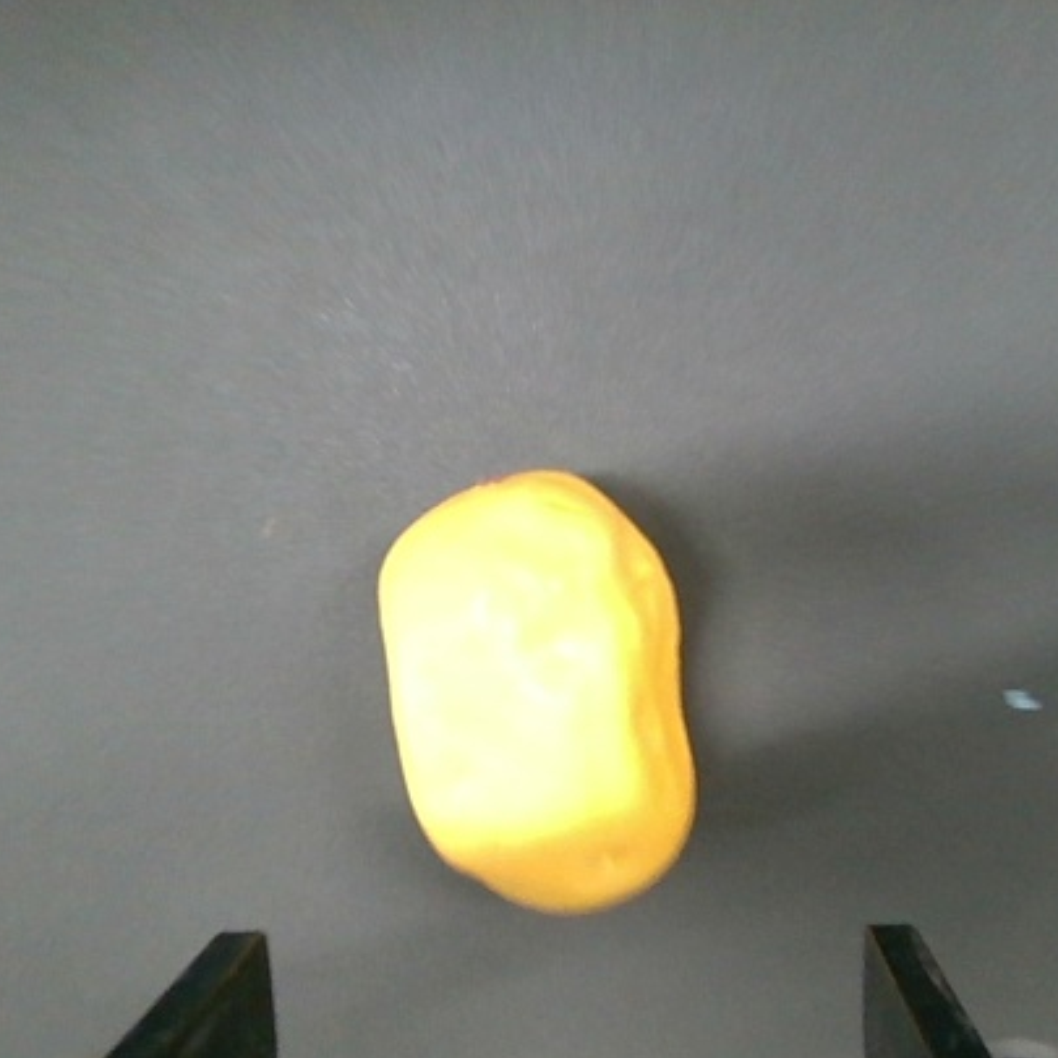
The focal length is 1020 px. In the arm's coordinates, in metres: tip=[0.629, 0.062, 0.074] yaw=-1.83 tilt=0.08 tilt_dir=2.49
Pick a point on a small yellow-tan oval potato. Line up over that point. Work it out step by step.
Small yellow-tan oval potato: pixel (526, 599)
Going straight down, the gripper lands at: (589, 890)
Offset right in the picture ≈ -0.010 m
Offset up in the picture ≈ 0.060 m
Picture right, in the arm's axes = (cos(yaw), sin(yaw)) = (cos(-1.83), sin(-1.83)) = (-0.256, -0.967)
Picture up, in the arm's axes = (-sin(yaw), cos(yaw)) = (0.967, -0.256)
Move = offset right × picture right + offset up × picture up = -0.010 × (-0.256, -0.967) + 0.060 × (0.967, -0.256) = (0.061, -0.006) m
Target = tip + move = (0.629, 0.062) + (0.061, -0.006) = (0.690, 0.056) m
Distance to move = √(0.061² + (-0.006)²) = 0.061 m
Lined up already (within 0.02 m)? 0.061 ≥ 0.02, so no
